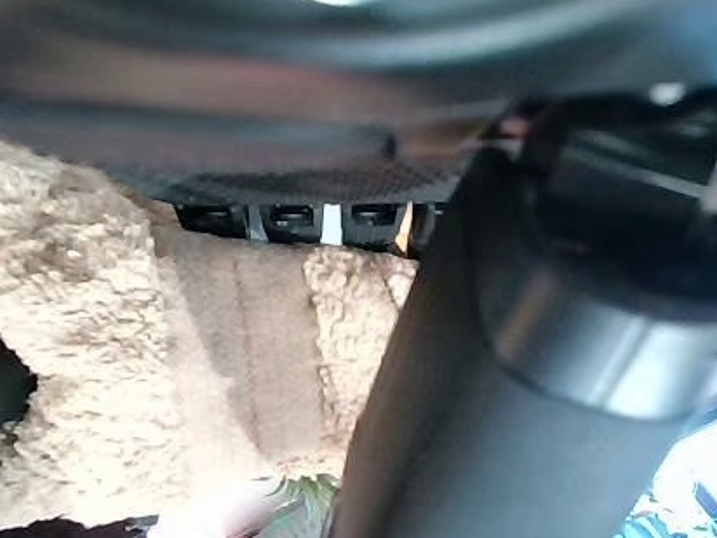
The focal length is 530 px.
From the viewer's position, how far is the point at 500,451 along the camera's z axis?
2.44 inches

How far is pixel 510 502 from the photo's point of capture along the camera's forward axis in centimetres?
6.4

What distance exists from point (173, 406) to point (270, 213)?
0.165ft

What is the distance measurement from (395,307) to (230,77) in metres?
0.067

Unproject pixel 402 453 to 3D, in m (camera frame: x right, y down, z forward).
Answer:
(0.006, 0.025, 0.069)

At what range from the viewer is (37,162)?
0.110 metres

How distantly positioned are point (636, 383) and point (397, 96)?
47mm

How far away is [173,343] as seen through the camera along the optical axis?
0.384ft

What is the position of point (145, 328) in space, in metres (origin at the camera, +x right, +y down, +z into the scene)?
(-0.047, 0.013, 0.115)

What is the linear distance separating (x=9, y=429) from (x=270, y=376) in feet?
0.216

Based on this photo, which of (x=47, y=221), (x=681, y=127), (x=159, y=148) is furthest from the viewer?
(x=47, y=221)

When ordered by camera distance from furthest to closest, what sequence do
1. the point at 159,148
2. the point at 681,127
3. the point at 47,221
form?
the point at 47,221 > the point at 159,148 > the point at 681,127

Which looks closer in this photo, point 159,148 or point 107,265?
point 159,148

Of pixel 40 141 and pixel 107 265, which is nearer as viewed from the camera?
pixel 40 141

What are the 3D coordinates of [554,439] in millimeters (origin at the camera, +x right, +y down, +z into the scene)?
(22, 20, 60)

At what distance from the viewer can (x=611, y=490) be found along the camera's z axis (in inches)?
2.45

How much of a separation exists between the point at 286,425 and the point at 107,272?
0.054m

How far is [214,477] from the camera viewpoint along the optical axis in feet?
0.420

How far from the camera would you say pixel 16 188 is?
0.110 m

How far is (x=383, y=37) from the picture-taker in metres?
0.066

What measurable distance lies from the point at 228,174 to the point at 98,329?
0.046m

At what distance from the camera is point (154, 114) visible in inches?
3.21
